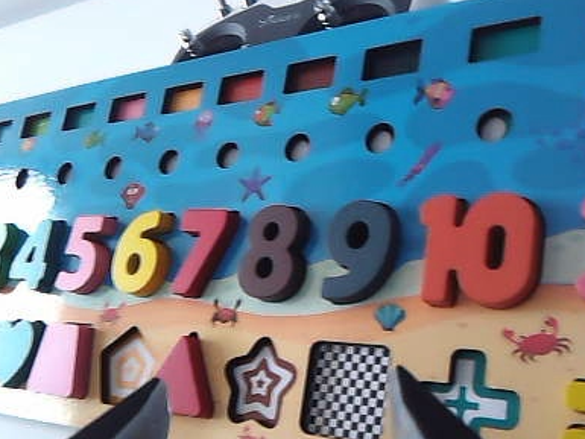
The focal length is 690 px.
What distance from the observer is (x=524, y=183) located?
22.7cm

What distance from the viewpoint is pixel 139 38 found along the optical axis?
579 mm

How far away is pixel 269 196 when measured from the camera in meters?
0.288

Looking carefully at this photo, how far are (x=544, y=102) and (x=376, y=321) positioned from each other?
93mm

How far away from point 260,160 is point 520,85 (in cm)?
11.1

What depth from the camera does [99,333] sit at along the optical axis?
1.056 feet

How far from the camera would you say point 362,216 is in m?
0.250

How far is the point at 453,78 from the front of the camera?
0.841ft

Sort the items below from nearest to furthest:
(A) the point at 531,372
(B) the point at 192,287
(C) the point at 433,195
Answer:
(A) the point at 531,372 < (C) the point at 433,195 < (B) the point at 192,287

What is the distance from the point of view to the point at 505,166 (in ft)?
0.764

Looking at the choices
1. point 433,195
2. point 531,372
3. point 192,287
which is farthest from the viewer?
point 192,287

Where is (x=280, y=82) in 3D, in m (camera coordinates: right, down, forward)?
(-0.005, -0.059, 0.307)

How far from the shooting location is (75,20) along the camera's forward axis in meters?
0.675

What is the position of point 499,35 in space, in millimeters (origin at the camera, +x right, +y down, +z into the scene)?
(75, -66, 254)

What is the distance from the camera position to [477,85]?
0.249m

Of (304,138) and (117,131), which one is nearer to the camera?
(304,138)

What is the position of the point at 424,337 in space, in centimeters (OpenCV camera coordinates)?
(4.5, 4.0, 22.9)

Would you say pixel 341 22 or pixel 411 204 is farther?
pixel 341 22

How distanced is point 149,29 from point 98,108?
224 millimetres

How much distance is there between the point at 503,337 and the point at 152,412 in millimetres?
140

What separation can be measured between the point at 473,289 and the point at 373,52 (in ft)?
0.381

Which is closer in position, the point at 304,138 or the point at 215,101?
the point at 304,138

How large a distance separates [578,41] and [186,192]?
173mm
